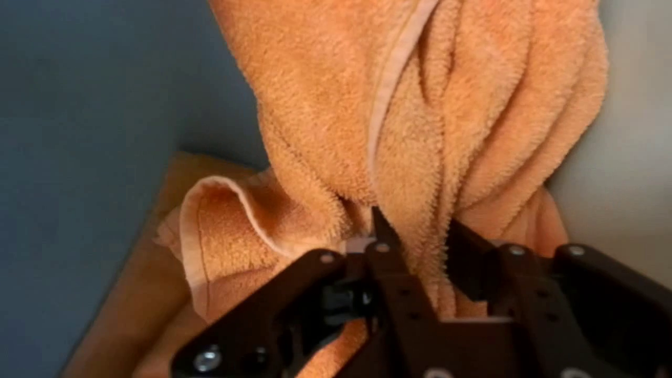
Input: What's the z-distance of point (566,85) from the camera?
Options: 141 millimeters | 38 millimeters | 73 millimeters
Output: 141 millimeters
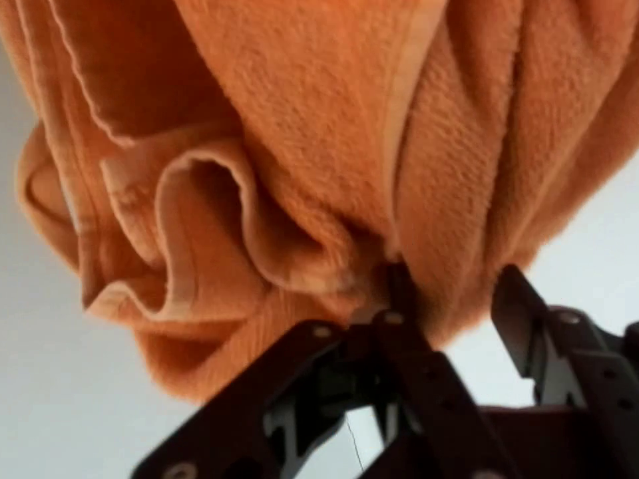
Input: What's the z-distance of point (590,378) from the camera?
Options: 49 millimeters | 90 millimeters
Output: 90 millimeters
